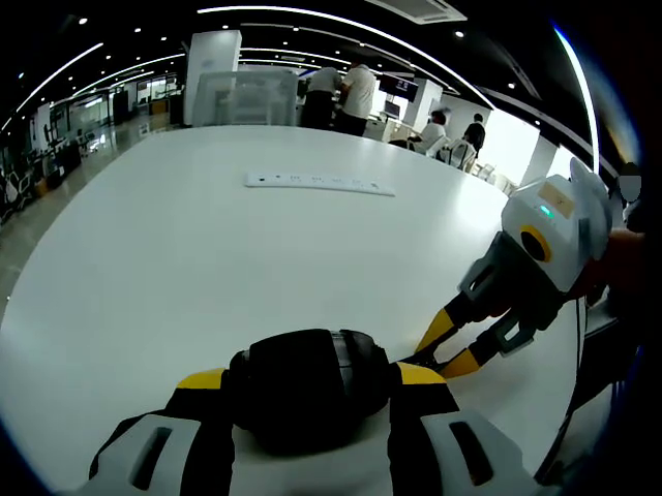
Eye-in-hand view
What is the true 3D distance from the spot at pixel (417, 176) to the spot at pixel (456, 109)? I need it in metres. Leave out the unit. Answer: 4.643
Tell me which of the spot at pixel (313, 311) and the spot at pixel (417, 176) is more distant from the lens. Answer: spot at pixel (417, 176)
Relative to the camera, is the spot at pixel (415, 199) farther off than the spot at pixel (456, 109)? Answer: No.
Estimate the distance that separates the spot at pixel (227, 248) and the spot at pixel (263, 175). I need it in metres. Leave out the unit. Answer: 0.201
How far into the scene is the spot at pixel (312, 215), counting from the camera? I need it in metres. Leave out the unit. Answer: 0.298
